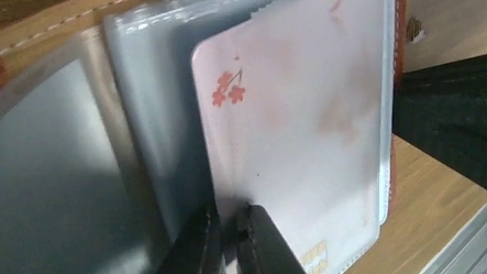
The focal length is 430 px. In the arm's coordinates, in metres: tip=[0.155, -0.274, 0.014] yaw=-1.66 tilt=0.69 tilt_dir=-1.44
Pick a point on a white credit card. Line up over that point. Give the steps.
White credit card: at (305, 130)
Going straight down, the gripper lands at: (229, 234)
Error right in the picture ≈ 0.020 m
Error up in the picture ≈ 0.021 m
Picture right, in the arm's axes = (cos(yaw), sin(yaw)) = (cos(-1.66), sin(-1.66)) = (-0.089, -0.996)
Picture up, in the arm's axes = (-sin(yaw), cos(yaw)) = (0.996, -0.089)
Move = error right * picture right + error up * picture up = 0.020 * (-0.089, -0.996) + 0.021 * (0.996, -0.089) = (0.019, -0.022) m
Target = tip + move = (0.155, -0.274) + (0.019, -0.022) = (0.174, -0.296) m
Length of the move = sqrt(0.019^2 + (-0.022)^2) = 0.029 m
Lined up before the move (within 0.02 m)? 0.029 >= 0.02, so no
